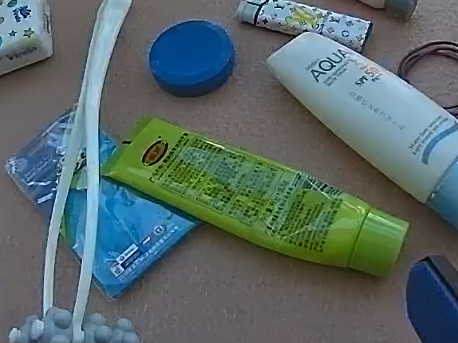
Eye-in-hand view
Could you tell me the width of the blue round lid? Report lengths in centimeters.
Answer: 4.9 cm
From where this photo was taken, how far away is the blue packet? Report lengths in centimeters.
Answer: 24.0 cm
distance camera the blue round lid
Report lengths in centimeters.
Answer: 28.5 cm
